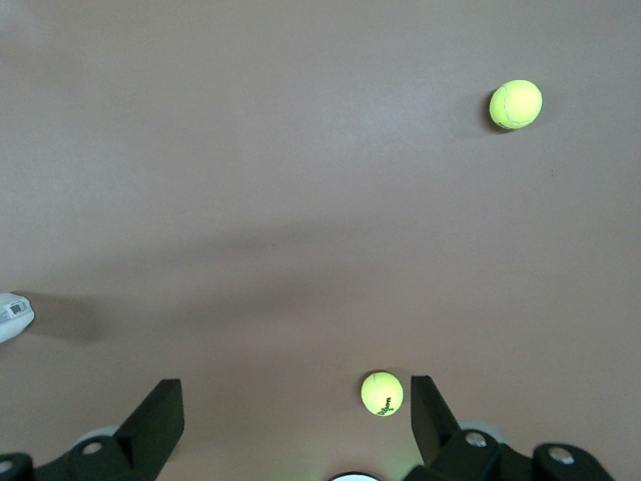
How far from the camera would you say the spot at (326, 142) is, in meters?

0.590 metres

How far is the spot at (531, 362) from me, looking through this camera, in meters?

0.651 metres

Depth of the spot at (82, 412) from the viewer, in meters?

0.698 metres

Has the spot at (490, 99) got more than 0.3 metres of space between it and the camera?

yes

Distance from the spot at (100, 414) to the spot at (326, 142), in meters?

0.628 metres

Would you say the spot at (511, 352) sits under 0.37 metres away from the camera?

no

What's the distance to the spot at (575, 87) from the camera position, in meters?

0.562 metres

